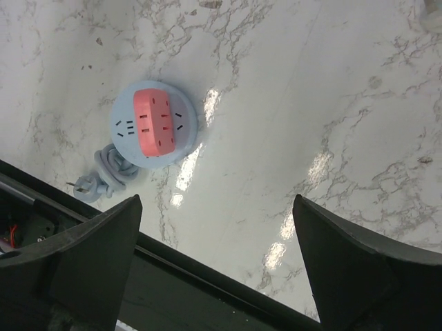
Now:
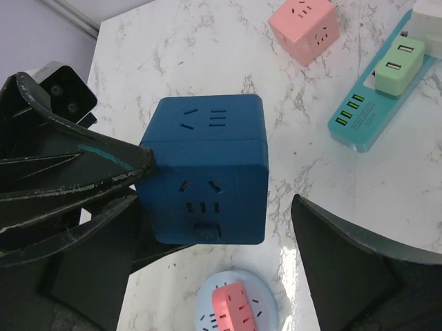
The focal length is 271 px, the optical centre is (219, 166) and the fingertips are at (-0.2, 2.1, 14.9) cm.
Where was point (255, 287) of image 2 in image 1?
[181, 102]
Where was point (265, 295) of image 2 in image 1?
[189, 112]
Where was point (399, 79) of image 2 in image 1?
out of view
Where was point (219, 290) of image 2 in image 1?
[143, 91]
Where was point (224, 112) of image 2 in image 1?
out of view
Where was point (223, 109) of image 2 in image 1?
out of view
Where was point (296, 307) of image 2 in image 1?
[216, 129]
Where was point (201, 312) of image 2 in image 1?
[117, 118]
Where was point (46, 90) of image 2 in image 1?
out of view
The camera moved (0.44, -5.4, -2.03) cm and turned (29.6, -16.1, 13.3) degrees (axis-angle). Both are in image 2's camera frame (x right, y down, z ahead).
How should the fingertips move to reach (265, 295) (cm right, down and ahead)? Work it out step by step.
In image 1: (189, 112)
Lens distortion: small
Without the rotation = (189, 112) rotated by (-29.6, 16.1, -13.3) degrees = (272, 255)
Parallax in y = 255 − 295 = -40 px
Pixels from centre = 255 − 166 = 89 px
Depth = (focal length × move down − pixels from centre × move ahead) / parallax = (271 × (-5.4) − 89 × (-2.03)) / (-40) = (-1463.4 − (-180.67)) / (-40) = -1282.73 / (-40) = 32.1 cm
Right of the camera ≈ 5.5 cm
Down from the camera ≈ 15.4 cm
From the fingertips = (right, down, depth) − fingertips = (5.5, 15.4, 32.1) − (-0.2, 2.1, 14.9) = (5.7, 13.3, 17.2) cm
Between the fingers? no
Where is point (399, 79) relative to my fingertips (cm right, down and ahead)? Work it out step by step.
In image 1: out of view, so can't triangulate
Depth ≈ 24.1 cm
Right of the camera ≈ 16.2 cm
Down from the camera ≈ -7.8 cm
From the fingertips = (right, down, depth) − fingertips = (16.2, -7.8, 24.1) − (-0.2, 2.1, 14.9) = (16.4, -9.9, 9.2) cm
Between the fingers? no
